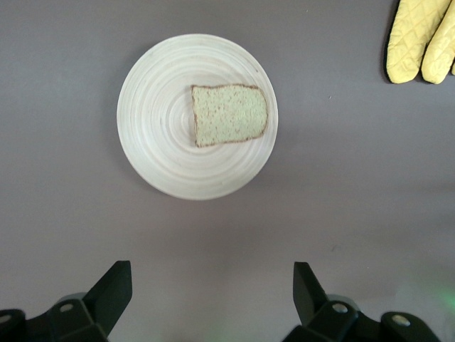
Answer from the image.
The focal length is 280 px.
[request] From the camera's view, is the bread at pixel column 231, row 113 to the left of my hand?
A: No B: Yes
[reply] A
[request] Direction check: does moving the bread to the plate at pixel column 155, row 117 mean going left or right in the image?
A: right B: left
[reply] B
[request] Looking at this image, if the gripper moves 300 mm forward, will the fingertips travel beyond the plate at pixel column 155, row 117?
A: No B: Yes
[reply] A
